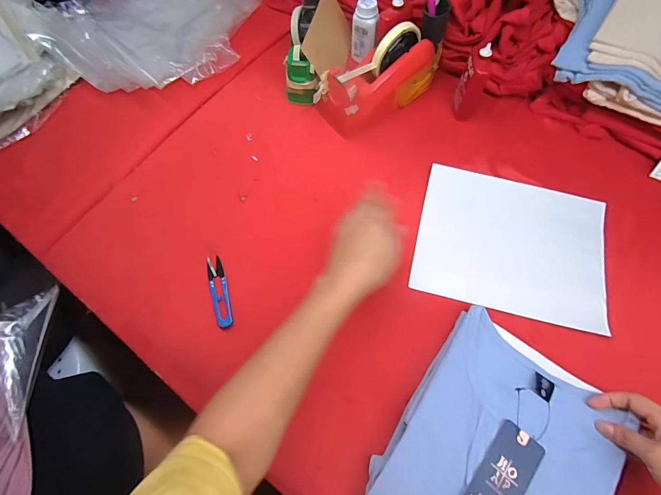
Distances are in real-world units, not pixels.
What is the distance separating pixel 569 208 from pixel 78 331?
33.94 inches

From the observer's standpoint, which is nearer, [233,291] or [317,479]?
[317,479]

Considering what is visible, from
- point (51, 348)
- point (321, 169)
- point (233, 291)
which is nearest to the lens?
point (233, 291)

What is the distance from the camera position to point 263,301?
46.9 cm

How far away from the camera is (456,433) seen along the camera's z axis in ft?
1.221

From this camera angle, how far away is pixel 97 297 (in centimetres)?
45.7

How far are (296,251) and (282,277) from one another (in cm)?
4.3

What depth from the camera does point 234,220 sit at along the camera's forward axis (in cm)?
51.0

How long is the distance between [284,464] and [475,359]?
250mm

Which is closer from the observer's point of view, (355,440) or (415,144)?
(355,440)

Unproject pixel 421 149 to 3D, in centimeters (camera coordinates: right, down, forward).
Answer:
(14.7, -16.1, 55.1)

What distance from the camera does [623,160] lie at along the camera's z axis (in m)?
0.527

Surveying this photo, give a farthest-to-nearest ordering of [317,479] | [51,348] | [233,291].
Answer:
1. [51,348]
2. [233,291]
3. [317,479]

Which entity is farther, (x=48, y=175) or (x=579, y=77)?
(x=48, y=175)

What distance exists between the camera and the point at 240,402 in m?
0.302

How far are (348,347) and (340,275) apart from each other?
0.118 metres

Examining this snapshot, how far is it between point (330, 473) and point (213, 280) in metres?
0.280

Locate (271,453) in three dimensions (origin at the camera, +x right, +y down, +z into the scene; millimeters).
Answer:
(-56, 191, 315)

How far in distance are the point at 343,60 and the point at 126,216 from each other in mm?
461

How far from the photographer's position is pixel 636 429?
1.221 feet

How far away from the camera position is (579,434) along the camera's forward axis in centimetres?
38.3

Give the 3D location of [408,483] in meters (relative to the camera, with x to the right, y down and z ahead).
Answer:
(0.081, 0.245, 0.358)

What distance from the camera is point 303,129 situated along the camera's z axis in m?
0.563
